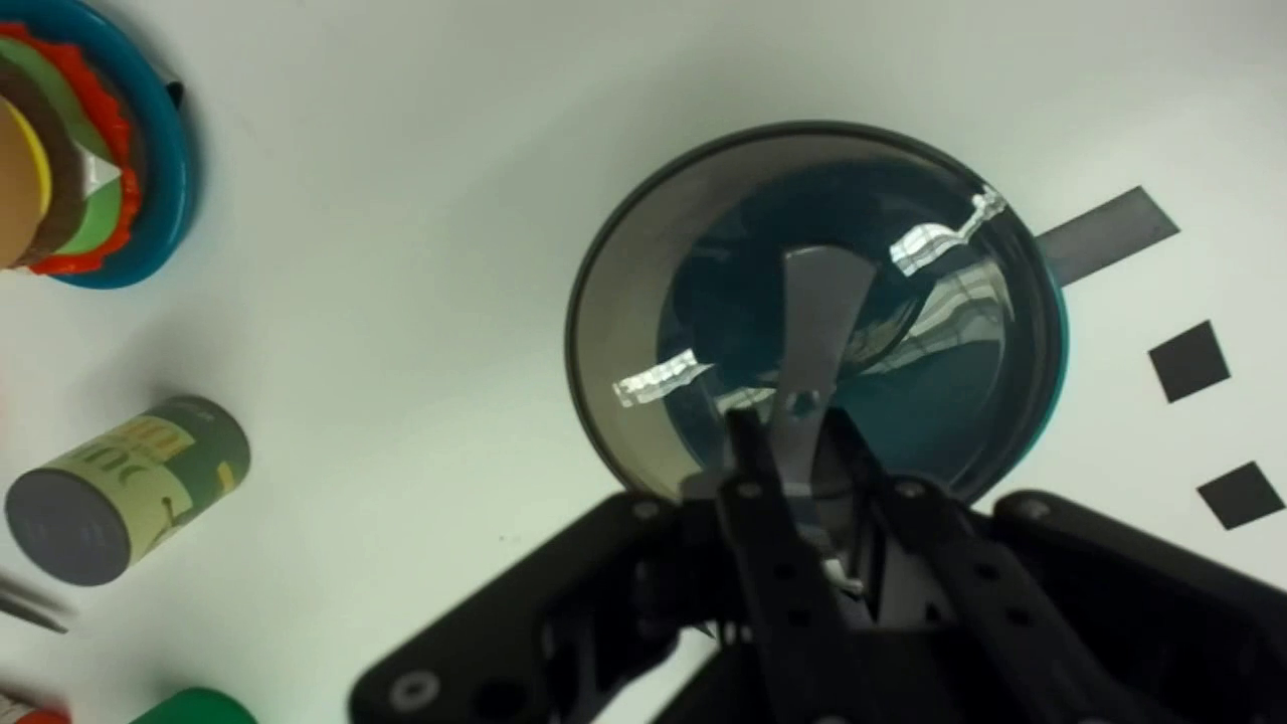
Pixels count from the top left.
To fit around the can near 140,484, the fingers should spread 1.7 inches.
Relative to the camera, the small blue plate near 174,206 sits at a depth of 9.7 inches.
